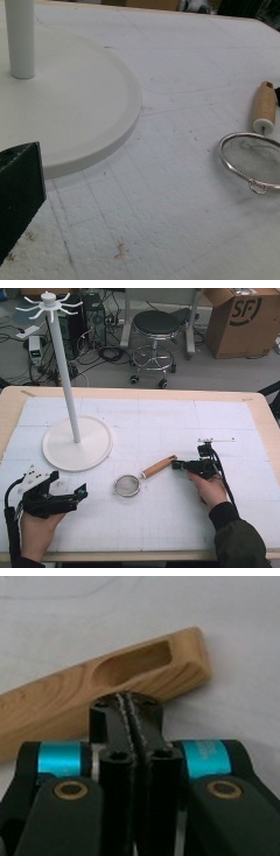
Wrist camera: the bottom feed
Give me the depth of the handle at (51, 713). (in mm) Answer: 98 mm.
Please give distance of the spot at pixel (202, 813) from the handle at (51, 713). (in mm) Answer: 49 mm.
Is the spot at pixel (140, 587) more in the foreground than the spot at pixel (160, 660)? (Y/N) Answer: N.
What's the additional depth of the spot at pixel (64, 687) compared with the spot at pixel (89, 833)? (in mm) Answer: 43 mm.
